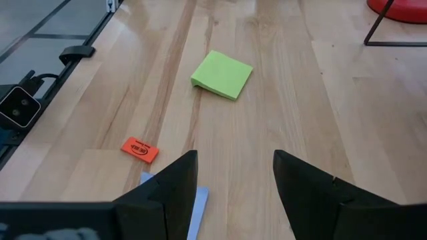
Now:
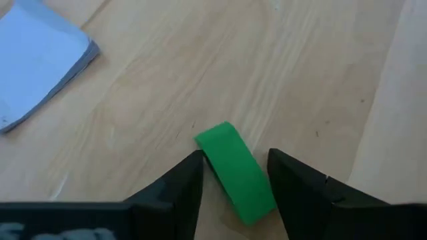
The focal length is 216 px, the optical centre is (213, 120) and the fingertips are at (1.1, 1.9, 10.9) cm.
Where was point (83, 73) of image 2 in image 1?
[208, 205]
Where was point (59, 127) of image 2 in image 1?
out of view
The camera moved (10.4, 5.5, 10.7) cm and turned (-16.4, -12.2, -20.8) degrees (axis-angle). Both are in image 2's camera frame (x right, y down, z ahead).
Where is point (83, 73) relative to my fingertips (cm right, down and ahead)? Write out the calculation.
Match in image 1: (208, 205)
Lens distortion: small
Corrected for the turn = (208, 205) rotated by (16.4, 12.2, 20.8) degrees = (235, 142)
Shift in x = 235 - 83 = 152 px
Pixels from centre = 235 - 213 = 22 px
Depth = (focal length × move right - pixels from centre × move ahead) / shift = (216 × 10.4 - 22 × 10.7) / 152 = (2246.4 - 235.4) / 152 = 2011 / 152 = 13.2 cm
Right of the camera = (x - centre x) × depth / focal length = (83 - 213) × 13.2 / 216 = -7.9 cm
Down from the camera = (y - centre y) × depth / focal length = (73 - 120) × 13.2 / 216 = -2.9 cm
Offset = (right, down, depth) - fingertips = (-7.9, -2.9, 13.2) - (1.1, 1.9, 10.9) = (-9.0, -4.8, 2.3) cm
Between the fingers? no
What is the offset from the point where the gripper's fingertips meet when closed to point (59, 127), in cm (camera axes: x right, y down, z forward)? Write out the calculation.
Match in image 1: out of view, so can't triangulate
Depth ≈ 12.3 cm
Right of the camera = (x - centre x) × depth / focal length = (59 - 213) × 12.3 / 216 = -8.8 cm
Down from the camera = (y - centre y) × depth / focal length = (127 - 120) × 12.3 / 216 = 0.4 cm
Offset = (right, down, depth) - fingertips = (-8.8, 0.4, 12.3) - (1.1, 1.9, 10.9) = (-9.9, -1.5, 1.4) cm
Between the fingers? no
